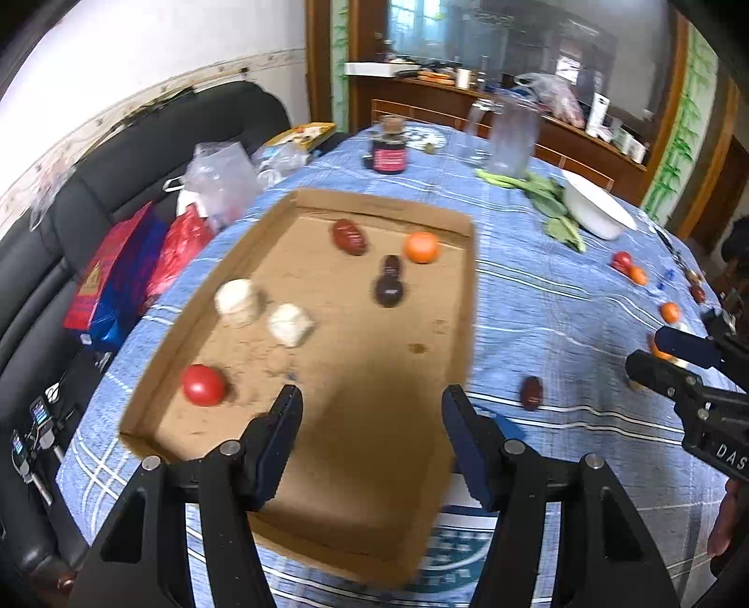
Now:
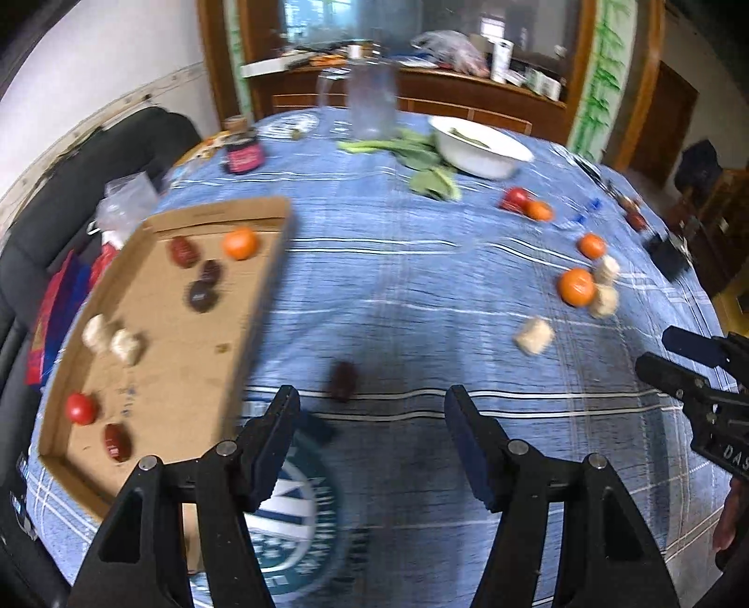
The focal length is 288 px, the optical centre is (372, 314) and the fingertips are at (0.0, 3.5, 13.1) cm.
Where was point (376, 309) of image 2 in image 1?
[552, 337]
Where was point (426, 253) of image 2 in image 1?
[570, 296]
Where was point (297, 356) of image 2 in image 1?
[496, 367]
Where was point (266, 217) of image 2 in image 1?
[445, 228]
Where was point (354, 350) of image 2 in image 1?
[536, 368]
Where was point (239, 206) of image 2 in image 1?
[417, 209]
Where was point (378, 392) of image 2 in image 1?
[552, 405]
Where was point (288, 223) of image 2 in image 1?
[471, 242]
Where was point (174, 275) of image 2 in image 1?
[337, 259]
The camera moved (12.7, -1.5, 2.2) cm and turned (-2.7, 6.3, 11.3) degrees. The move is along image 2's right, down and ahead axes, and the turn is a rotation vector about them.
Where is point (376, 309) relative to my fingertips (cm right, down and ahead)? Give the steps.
In image 1: (552, 337)
Lens distortion: too large to triangulate
Depth ≈ 20.5 cm
Right of the camera = (x - centre x) × depth / focal length = (376 - 372) × 20.5 / 288 = 0.3 cm
Down from the camera = (y - centre y) × depth / focal length = (309 - 314) × 20.5 / 288 = -0.4 cm
From the fingertips = (right, down, depth) - fingertips = (0.3, -0.4, 20.5) - (0.0, 3.5, 13.1) = (0.3, -3.9, 7.4) cm
Between the fingers? no
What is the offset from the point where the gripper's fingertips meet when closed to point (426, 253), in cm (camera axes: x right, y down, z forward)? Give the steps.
In image 1: (570, 296)
Lens distortion: too large to triangulate
Depth ≈ 25.3 cm
Right of the camera ≈ 4.8 cm
Down from the camera ≈ -5.5 cm
From the fingertips = (right, down, depth) - fingertips = (4.8, -5.5, 25.3) - (0.0, 3.5, 13.1) = (4.8, -9.0, 12.2) cm
Between the fingers? no
